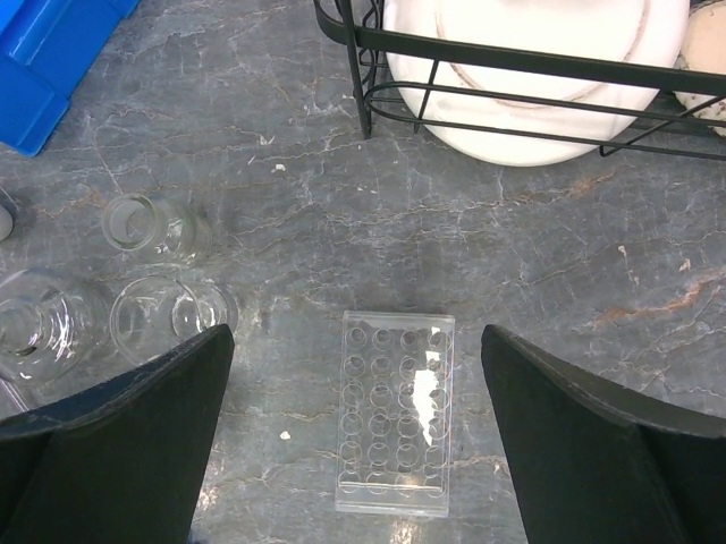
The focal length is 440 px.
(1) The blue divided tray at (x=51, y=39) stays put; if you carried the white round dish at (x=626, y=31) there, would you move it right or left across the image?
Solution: left
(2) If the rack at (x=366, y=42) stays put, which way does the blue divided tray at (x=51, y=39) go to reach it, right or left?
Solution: right
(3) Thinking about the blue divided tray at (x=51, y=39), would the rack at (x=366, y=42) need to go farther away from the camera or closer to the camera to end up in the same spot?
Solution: farther
